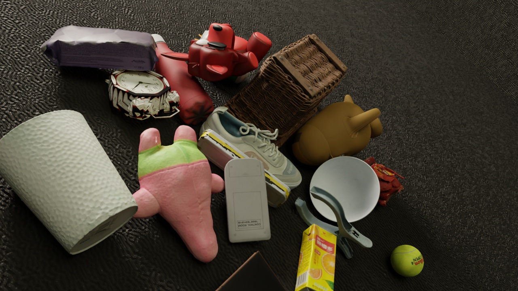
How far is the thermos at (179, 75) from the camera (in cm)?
80.4
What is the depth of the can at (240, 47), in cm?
92.7
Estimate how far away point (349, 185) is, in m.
0.77
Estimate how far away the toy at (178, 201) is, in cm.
61.7
